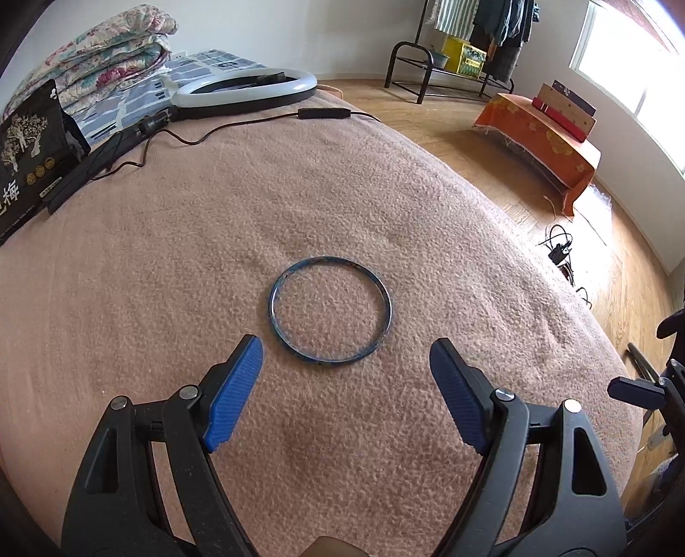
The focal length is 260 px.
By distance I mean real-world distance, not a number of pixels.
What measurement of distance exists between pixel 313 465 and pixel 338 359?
0.188 ft

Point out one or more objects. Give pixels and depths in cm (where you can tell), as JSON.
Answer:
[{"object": "black snack bag", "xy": [30, 146]}, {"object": "orange-covered bench", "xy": [544, 137], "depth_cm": 91.4}, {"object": "ring light", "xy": [244, 88]}, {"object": "thin dark blue bangle", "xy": [331, 312]}, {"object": "brown blanket", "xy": [171, 266], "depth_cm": 15.1}, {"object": "folded quilt", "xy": [99, 47]}]

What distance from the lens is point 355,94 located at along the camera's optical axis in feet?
4.267

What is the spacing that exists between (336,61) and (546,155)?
1.414 metres

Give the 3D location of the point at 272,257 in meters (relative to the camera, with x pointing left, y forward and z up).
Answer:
(0.046, 0.166, 0.008)

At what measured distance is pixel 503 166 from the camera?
1.048 m

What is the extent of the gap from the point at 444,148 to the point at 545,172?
2.174 ft

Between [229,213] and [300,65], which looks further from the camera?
[300,65]

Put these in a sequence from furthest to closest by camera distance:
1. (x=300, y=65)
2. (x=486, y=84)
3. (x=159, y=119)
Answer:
(x=486, y=84), (x=300, y=65), (x=159, y=119)

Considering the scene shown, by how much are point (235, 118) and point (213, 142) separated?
0.070m

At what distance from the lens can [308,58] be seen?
1.258 m

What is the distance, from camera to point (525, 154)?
1.108m

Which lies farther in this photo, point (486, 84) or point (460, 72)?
point (486, 84)

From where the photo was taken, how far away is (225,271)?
0.155 m

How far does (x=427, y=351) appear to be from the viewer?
14.3cm

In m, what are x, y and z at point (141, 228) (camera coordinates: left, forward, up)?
(0.163, 0.166, 0.034)

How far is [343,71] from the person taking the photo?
146.2cm

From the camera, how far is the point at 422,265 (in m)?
0.178
